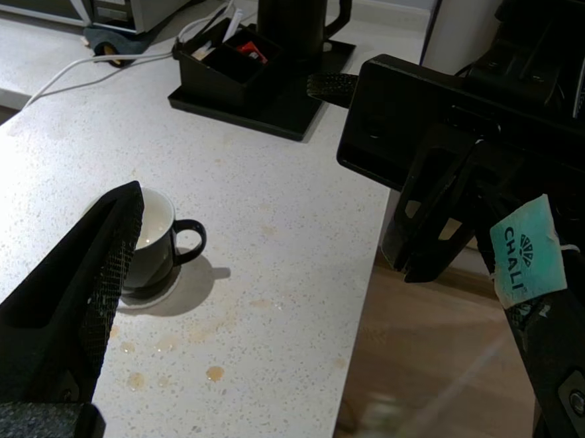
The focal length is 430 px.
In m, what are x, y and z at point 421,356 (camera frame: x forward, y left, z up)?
(1.351, -0.395, -0.427)

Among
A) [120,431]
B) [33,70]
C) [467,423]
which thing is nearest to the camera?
[120,431]

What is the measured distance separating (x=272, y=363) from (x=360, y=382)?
92.8 centimetres

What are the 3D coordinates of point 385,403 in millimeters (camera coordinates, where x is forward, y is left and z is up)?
(1233, -261, -525)

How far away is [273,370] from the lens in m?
0.42

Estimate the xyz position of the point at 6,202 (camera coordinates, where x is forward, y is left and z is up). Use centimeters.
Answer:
(53.2, 36.9, 2.2)

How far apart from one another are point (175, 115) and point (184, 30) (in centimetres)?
28.0

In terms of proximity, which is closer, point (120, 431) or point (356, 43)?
point (120, 431)

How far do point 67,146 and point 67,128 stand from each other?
4.7cm

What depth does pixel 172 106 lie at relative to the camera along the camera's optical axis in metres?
0.71

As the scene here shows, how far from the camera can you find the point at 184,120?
0.69m

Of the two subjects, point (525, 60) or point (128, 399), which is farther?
point (128, 399)

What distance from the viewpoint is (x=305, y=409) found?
1.298 ft

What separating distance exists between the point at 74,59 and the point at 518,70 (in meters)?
0.84

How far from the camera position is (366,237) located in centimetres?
55.3

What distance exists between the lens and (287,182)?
0.61m

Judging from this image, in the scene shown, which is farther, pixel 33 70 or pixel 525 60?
pixel 33 70

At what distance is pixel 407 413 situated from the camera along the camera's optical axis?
4.020 feet

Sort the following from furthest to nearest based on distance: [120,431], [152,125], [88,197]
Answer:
[152,125], [88,197], [120,431]

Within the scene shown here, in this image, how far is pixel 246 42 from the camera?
2.490 feet

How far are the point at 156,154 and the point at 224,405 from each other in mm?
384

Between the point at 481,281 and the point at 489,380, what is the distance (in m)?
0.34

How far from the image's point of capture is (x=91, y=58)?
747mm
